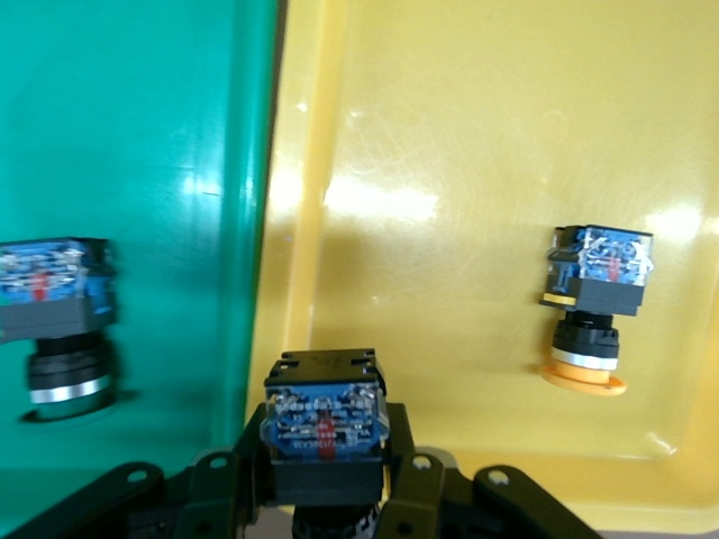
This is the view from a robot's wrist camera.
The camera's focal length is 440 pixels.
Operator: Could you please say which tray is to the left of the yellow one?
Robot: The green tray
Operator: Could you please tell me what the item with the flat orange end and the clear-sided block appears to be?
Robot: It appears to be a push-button switch with an electrical contact block attached.
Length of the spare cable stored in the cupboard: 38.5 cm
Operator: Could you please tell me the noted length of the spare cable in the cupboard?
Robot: The spare cable's noted length is 38.5 cm.
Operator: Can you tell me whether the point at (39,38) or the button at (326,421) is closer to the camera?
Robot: the button at (326,421)
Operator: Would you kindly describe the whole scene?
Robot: A green tray and a yellow tray sit side by side, each with an electrical push-button switch in it. In the foreground, a black gripper holds another similar part with a clear housing showing blue inside.
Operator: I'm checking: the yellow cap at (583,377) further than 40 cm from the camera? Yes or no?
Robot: no
